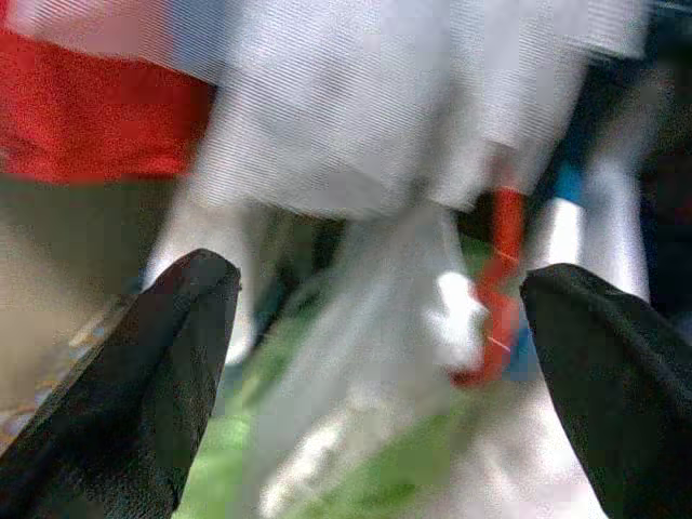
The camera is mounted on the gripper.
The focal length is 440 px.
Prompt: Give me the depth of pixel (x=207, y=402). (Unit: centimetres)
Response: 8.6 cm

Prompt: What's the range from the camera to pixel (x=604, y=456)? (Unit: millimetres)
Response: 74 mm

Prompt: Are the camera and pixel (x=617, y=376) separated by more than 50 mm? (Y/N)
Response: Y

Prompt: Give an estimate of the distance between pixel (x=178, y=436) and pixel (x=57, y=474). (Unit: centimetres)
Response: 2.2 cm

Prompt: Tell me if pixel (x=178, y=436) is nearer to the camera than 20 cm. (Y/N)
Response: Y

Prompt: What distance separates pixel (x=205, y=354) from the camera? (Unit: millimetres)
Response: 81 mm

